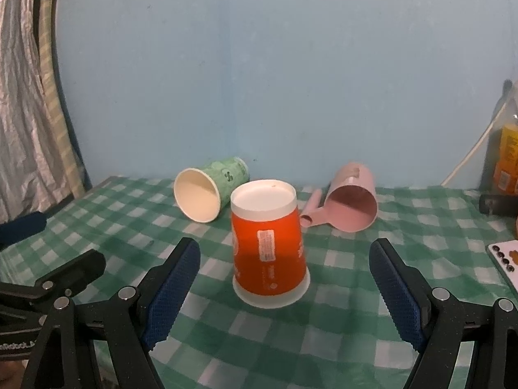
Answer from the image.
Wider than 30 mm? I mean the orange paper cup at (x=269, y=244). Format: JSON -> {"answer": true}
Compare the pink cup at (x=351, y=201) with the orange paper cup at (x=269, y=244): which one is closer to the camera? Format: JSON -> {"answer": "orange paper cup"}
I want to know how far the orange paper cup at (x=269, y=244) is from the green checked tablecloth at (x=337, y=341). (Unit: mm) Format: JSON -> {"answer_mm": 108}
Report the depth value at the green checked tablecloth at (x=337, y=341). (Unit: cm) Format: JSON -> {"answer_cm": 18.9}
